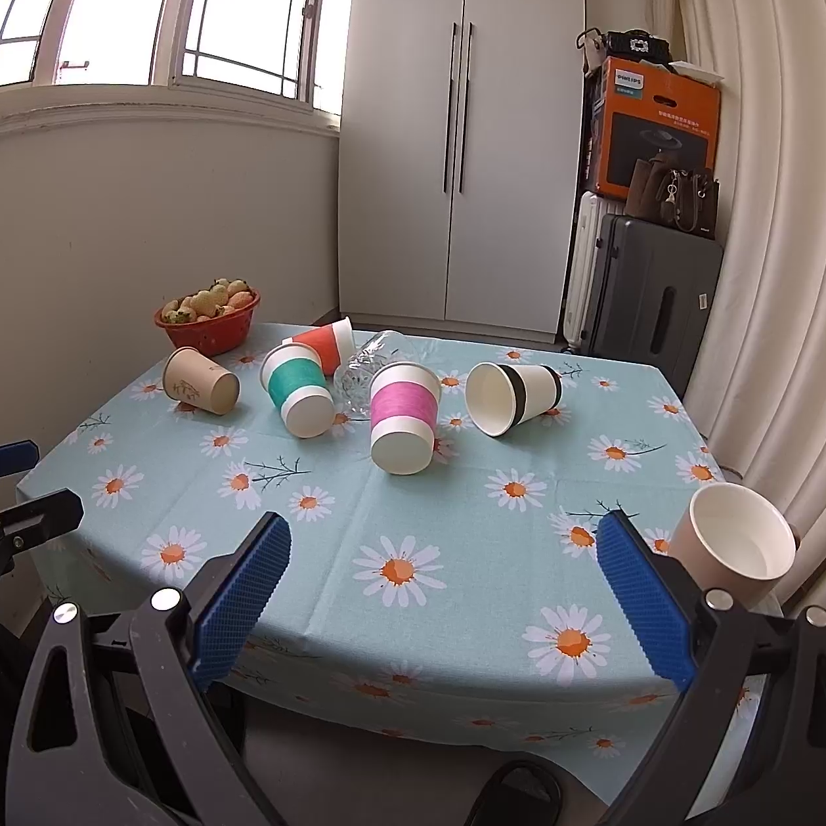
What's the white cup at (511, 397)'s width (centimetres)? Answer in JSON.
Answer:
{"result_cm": 6.7}
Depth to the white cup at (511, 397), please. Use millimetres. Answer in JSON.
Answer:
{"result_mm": 392}
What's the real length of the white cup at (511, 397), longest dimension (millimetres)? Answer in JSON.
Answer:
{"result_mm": 106}
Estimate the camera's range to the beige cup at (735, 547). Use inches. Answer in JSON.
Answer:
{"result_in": 9.3}
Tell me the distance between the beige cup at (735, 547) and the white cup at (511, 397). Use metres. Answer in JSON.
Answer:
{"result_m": 0.251}
